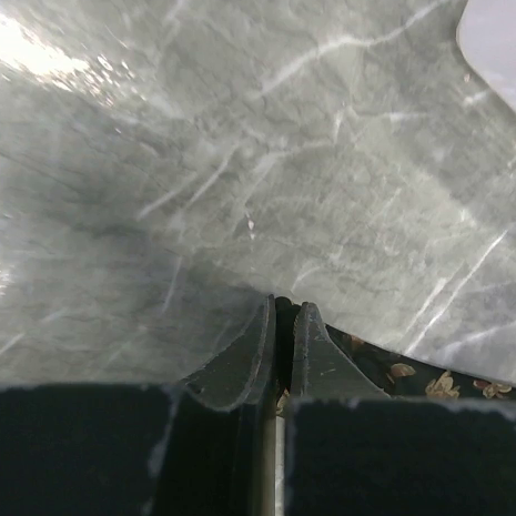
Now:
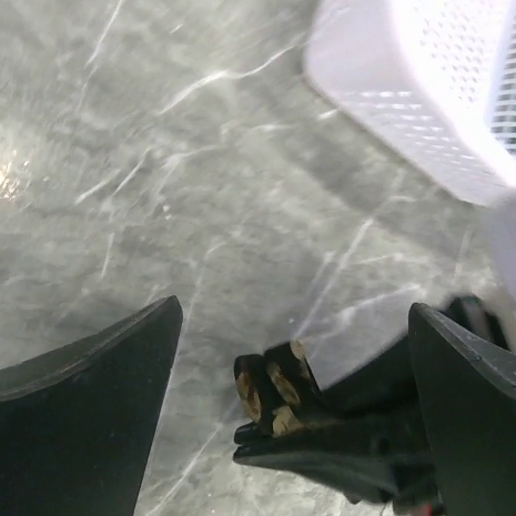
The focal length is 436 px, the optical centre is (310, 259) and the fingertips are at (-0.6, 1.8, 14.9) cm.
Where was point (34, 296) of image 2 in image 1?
[80, 335]
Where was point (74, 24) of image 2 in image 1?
out of view
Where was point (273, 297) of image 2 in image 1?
[367, 333]
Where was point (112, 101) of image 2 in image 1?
[195, 78]
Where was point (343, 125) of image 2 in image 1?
[492, 113]
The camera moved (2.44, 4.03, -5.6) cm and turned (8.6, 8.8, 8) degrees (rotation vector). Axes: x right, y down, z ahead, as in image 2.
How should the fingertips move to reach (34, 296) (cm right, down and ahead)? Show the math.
Same point in image 1: (80, 335)
Lens distortion: small
Without the rotation = (80, 335) rotated by (-8.6, -8.8, -8) degrees = (-7, 458)
Parallax in y = 458 - 296 = 162 px
Pixels from centre = 458 - 259 = 199 px
Depth = (focal length × move down - pixels from centre × move ahead) / parallax = (436 × 4.03 - 199 × (-5.6)) / 162 = (1757.08 - (-1114.4)) / 162 = 2871.48 / 162 = 17.7 cm
Right of the camera = (x - centre x) × depth / focal length = (34 - 310) × 17.7 / 436 = -11.2 cm
Down from the camera = (y - centre y) × depth / focal length = (296 - 259) × 17.7 / 436 = 1.5 cm
Offset = (right, down, depth) - fingertips = (-11.2, 1.5, 17.7) - (-0.6, 1.8, 14.9) = (-10.6, -0.3, 2.8) cm
Between the fingers? no
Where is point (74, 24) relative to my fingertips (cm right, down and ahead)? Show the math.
Same point in image 1: out of view, so can't triangulate
Estimated depth ≈ 18.0 cm
Right of the camera ≈ -9.9 cm
Down from the camera ≈ -9.8 cm
Offset = (right, down, depth) - fingertips = (-9.9, -9.8, 18.0) - (-0.6, 1.8, 14.9) = (-9.3, -11.6, 3.1) cm
Between the fingers? no
